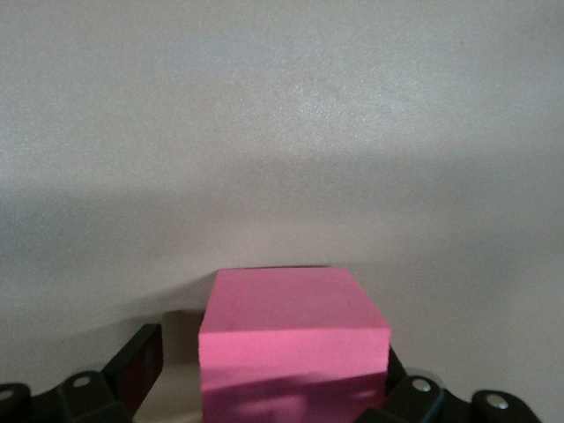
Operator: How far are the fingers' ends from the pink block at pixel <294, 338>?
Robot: 6.1 cm
